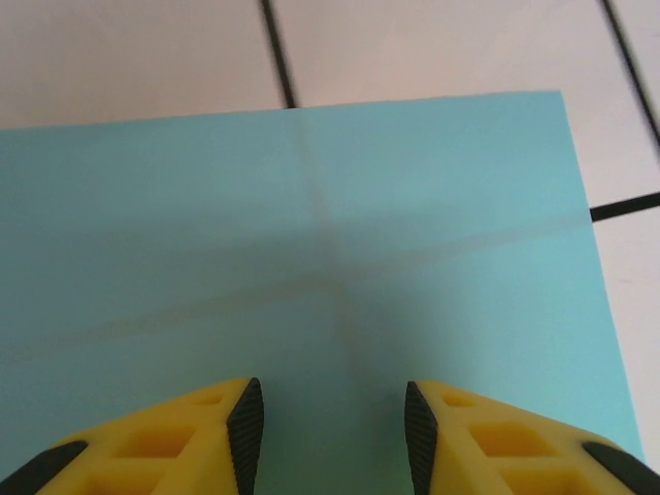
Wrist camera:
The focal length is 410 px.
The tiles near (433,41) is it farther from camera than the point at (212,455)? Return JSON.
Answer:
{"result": true}
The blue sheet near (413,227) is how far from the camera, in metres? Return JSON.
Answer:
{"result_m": 0.105}
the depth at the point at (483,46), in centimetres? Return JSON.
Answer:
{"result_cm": 11.5}
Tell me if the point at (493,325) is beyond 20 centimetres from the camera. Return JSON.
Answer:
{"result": false}
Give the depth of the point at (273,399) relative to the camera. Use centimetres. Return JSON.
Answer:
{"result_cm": 9.5}
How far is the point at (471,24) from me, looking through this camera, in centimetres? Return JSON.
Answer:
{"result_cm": 11.6}
